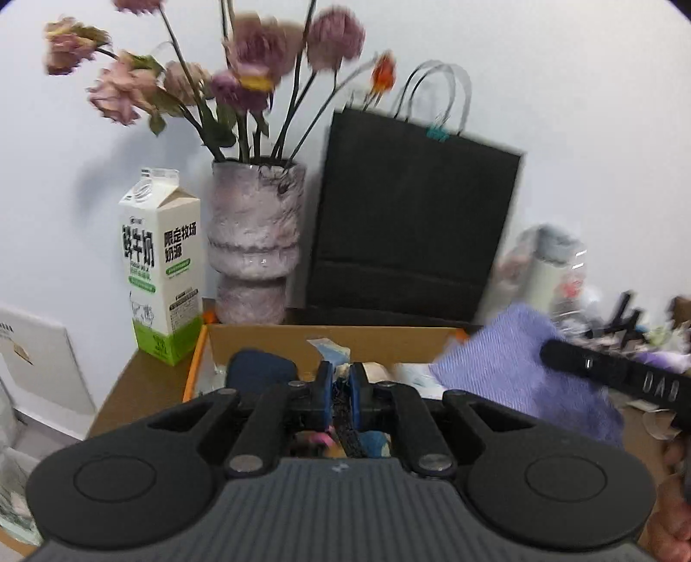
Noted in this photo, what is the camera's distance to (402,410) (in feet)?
0.272

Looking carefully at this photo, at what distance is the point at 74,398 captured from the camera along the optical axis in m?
0.652

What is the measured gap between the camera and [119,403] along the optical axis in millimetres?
283

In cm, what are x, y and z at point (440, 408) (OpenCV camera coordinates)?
(2.9, 3.6, 8.9)

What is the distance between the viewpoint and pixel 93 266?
1.639 feet

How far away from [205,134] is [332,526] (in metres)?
0.380

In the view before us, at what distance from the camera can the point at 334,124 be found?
352 mm

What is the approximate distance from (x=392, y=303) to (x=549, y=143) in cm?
41.6

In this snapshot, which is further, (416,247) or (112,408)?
(416,247)

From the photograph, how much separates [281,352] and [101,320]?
1.582 feet

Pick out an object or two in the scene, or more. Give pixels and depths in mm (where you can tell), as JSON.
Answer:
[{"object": "black paper bag", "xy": [410, 225], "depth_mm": 403}, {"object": "dark blue pouch", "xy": [259, 368], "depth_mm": 296}, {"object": "open cardboard box", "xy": [346, 342]}, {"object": "milk carton", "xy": [166, 268], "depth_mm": 310}, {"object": "cloth", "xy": [518, 368]}, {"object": "dark braided strap", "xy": [346, 426]}]

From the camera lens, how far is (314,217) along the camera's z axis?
1.549 ft

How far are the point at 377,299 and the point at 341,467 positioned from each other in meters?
0.387

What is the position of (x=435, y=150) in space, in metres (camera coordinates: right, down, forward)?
(0.117, -0.176, 0.370)

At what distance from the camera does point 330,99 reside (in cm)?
40.6

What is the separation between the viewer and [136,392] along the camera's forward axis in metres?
0.305

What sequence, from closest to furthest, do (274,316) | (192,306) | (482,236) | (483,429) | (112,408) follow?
(483,429) < (112,408) < (192,306) < (482,236) < (274,316)

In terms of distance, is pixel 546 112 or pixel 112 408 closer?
pixel 112 408
